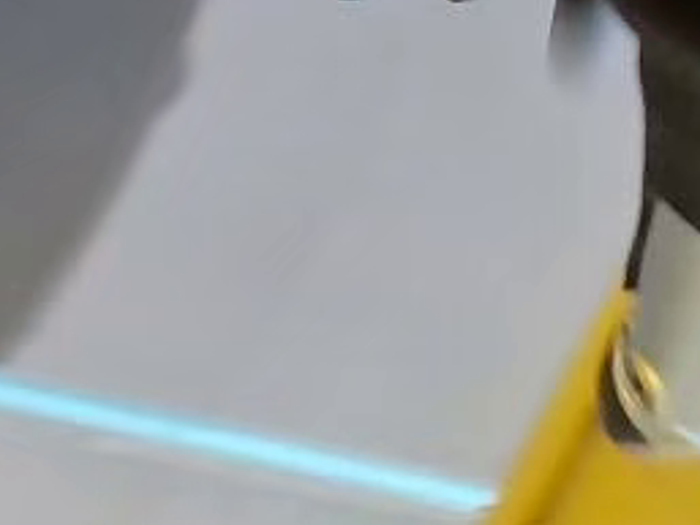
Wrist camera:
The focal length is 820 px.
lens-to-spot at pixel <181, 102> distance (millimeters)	732
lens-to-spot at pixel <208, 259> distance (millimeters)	801
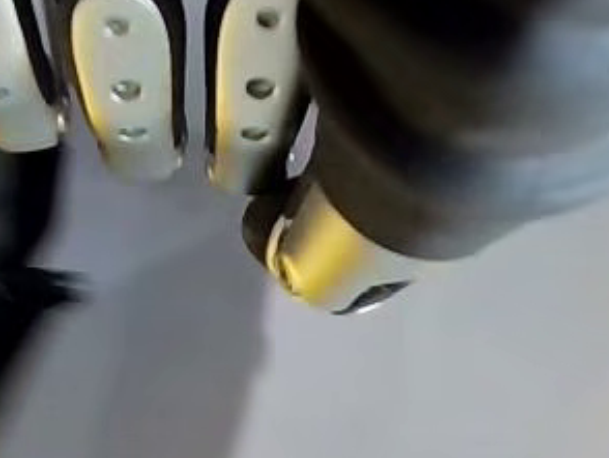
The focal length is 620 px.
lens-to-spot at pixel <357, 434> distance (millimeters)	874
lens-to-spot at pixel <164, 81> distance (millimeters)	101
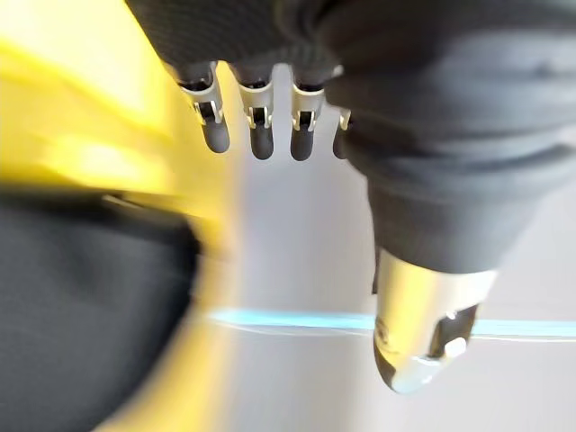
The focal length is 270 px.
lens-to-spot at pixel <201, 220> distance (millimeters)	180
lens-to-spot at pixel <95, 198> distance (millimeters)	112
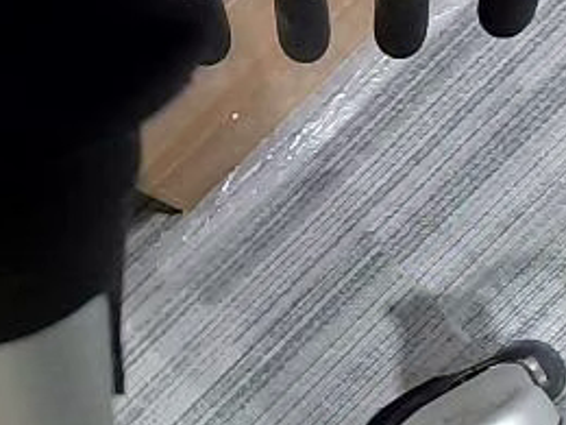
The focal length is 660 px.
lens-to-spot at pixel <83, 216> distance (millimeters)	66
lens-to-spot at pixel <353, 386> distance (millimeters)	555
